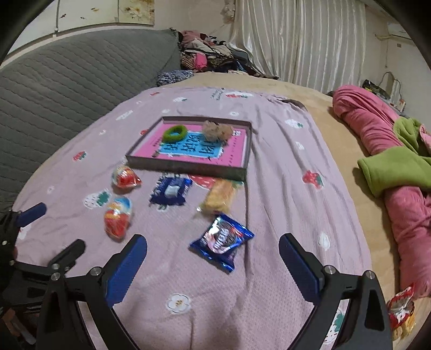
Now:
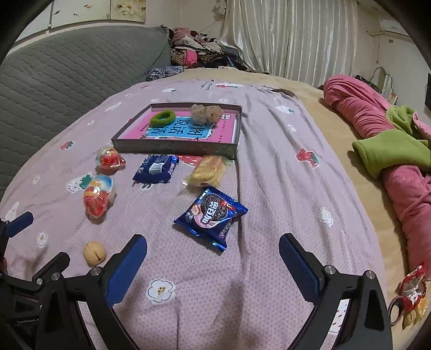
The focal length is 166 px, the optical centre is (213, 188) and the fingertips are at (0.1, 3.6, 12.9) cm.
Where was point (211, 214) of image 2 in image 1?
[222, 240]
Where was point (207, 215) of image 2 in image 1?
[219, 241]
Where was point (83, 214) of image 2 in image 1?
[103, 232]
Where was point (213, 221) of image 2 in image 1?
[224, 246]
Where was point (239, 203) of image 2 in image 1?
[247, 228]
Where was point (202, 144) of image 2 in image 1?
[213, 166]
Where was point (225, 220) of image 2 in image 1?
[234, 246]
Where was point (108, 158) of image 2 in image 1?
[124, 178]
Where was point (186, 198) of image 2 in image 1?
[200, 222]
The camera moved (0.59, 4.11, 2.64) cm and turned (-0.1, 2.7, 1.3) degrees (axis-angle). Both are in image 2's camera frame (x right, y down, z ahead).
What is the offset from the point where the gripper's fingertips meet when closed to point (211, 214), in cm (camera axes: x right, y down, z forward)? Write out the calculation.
In image 1: (222, 240)
Lens distortion: too large to triangulate
Depth ~ 19.7 cm
Right of the camera = (x - centre x) * depth / focal length = (211 - 213) * 19.7 / 166 = -0.2 cm
Down from the camera = (y - centre y) * depth / focal length = (214 - 188) * 19.7 / 166 = 3.1 cm
From the fingertips = (right, down, depth) - fingertips = (-0.2, 3.1, 19.7) - (0.1, 3.6, 12.9) = (-0.3, -0.5, 6.8) cm
Between the fingers? no
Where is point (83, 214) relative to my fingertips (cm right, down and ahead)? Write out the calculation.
In image 1: (103, 232)
Lens distortion: too large to triangulate
Depth ~ 21.2 cm
Right of the camera ~ -21.9 cm
Down from the camera ~ 4.5 cm
From the fingertips = (right, down, depth) - fingertips = (-21.9, 4.5, 21.2) - (0.1, 3.6, 12.9) = (-22.0, 0.9, 8.3) cm
Between the fingers? no
